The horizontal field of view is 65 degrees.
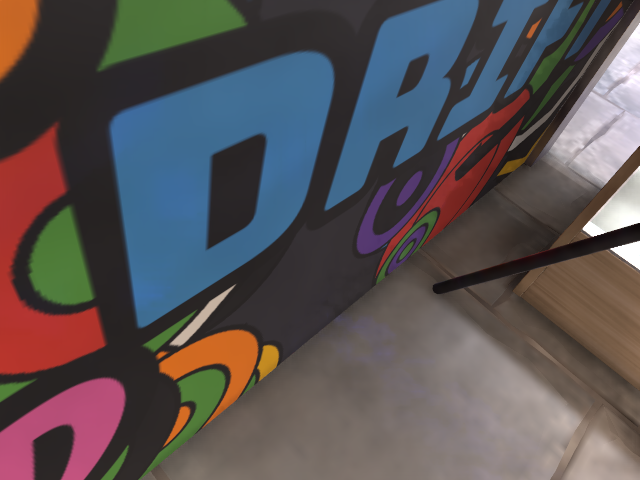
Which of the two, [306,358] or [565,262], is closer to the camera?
[306,358]

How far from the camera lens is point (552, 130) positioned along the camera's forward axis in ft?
3.817

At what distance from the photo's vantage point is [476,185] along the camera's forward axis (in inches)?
39.05

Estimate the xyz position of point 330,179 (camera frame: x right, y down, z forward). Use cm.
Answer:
(1.0, -5.6, 46.5)

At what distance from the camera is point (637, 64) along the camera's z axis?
1771mm

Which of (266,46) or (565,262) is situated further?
(565,262)

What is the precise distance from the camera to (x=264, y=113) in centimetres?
32.3

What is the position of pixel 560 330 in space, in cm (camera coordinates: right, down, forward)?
(44.6, 16.8, 93.4)

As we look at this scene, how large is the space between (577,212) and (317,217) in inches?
35.38

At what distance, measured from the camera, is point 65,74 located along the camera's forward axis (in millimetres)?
206

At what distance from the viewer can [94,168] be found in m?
0.249

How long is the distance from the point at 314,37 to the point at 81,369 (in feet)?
0.920

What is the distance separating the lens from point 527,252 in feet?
3.444

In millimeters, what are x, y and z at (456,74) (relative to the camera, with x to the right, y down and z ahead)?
(142, -172, 525)

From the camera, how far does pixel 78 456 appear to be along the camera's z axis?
45.6 centimetres

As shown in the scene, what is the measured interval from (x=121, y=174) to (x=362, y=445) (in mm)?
589

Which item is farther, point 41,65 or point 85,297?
point 85,297

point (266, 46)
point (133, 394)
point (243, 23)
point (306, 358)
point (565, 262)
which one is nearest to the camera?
point (243, 23)

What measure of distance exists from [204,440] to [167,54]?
22.90 inches

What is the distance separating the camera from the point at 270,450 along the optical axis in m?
0.695

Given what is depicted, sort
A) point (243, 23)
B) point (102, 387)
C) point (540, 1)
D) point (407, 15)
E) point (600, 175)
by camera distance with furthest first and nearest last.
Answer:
point (600, 175) → point (540, 1) → point (102, 387) → point (407, 15) → point (243, 23)

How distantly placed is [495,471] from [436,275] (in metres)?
0.351

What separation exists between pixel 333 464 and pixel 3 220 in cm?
59.2
